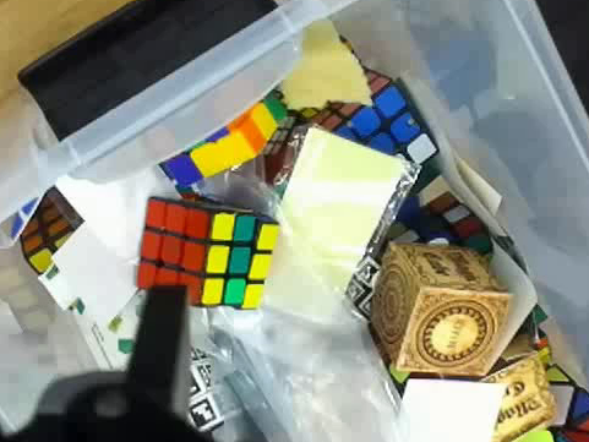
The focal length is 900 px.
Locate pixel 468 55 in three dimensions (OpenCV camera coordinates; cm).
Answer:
(8.5, -8.1, 44.0)

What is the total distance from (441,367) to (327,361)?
7.0cm

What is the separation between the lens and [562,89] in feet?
1.26

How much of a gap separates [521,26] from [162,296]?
27.0cm

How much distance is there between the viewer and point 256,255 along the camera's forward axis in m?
0.53

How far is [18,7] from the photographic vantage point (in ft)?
1.93

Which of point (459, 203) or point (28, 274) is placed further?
point (459, 203)

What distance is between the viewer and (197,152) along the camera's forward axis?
0.50 metres

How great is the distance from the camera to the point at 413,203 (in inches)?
23.99

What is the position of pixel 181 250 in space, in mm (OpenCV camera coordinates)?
(-64, 17, 510)

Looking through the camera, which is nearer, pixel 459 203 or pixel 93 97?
pixel 93 97

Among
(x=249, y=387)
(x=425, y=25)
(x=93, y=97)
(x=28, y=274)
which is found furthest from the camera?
(x=249, y=387)

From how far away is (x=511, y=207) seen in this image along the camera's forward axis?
20.79 inches

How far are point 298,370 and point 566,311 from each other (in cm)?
16.6

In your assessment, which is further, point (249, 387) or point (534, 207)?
point (249, 387)

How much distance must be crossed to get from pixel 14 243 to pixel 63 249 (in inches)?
1.64

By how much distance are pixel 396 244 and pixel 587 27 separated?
1.05 meters

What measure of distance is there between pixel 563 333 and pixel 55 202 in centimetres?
32.0

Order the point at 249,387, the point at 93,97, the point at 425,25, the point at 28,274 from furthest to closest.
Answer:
the point at 249,387 → the point at 28,274 → the point at 425,25 → the point at 93,97

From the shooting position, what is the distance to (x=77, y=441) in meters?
0.11

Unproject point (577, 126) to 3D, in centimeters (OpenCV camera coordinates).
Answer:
(12.3, -4.1, 39.3)

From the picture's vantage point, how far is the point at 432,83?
524 mm

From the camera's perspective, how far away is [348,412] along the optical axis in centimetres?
54.6
